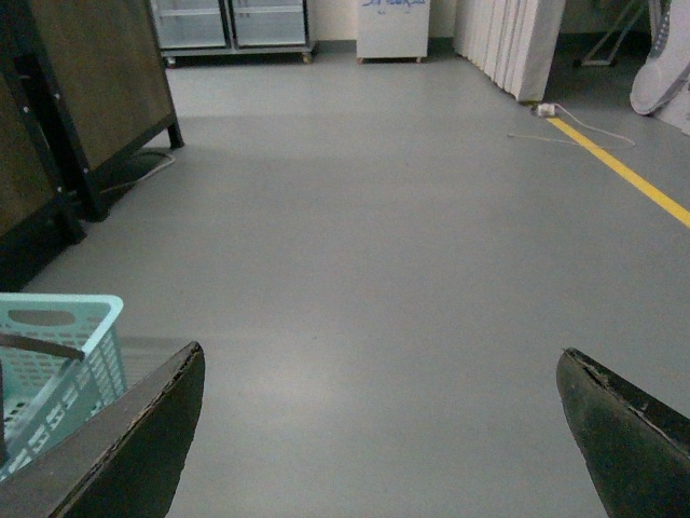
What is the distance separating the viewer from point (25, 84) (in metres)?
1.05

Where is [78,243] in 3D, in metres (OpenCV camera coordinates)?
(-0.741, -0.058, 1.182)

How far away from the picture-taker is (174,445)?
8.4 centimetres

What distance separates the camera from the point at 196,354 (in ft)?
0.31

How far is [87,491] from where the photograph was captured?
0.06 metres

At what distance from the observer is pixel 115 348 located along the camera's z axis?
62.7 centimetres

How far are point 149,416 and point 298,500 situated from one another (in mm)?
610

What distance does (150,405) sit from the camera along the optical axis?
0.248ft

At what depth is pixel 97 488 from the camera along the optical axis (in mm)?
63

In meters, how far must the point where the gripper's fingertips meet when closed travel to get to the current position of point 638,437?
0.05

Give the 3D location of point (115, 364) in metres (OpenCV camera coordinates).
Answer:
(-0.339, 0.148, 0.630)

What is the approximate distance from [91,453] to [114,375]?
2.146ft

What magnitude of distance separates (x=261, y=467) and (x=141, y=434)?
0.64 m

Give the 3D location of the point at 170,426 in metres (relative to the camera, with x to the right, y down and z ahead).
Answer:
(-0.034, 0.031, 0.082)

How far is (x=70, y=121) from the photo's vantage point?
1141 millimetres

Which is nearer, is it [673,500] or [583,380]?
[673,500]

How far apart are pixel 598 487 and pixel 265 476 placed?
631 mm

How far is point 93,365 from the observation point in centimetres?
58.1

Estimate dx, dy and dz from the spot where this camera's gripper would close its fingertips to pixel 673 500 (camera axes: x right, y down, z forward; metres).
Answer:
(0.045, 0.016, -0.031)
